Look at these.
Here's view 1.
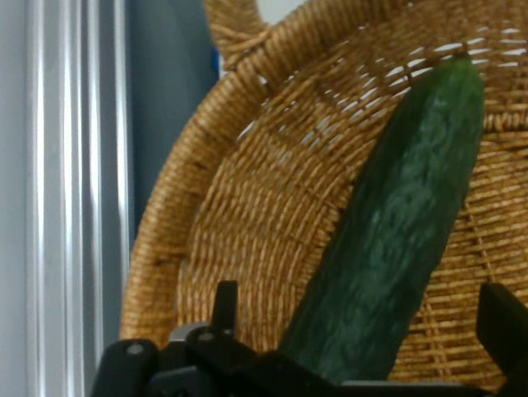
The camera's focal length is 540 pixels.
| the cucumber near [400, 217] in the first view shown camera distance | 19 cm |
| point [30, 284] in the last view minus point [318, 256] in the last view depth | 18 cm |
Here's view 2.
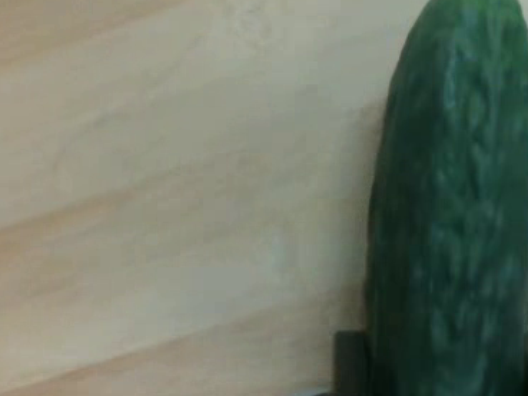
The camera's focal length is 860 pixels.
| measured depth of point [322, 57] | 24 cm |
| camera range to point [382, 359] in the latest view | 16 cm |
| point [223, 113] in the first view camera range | 20 cm |
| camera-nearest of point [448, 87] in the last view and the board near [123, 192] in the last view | Point [448, 87] in the last view |
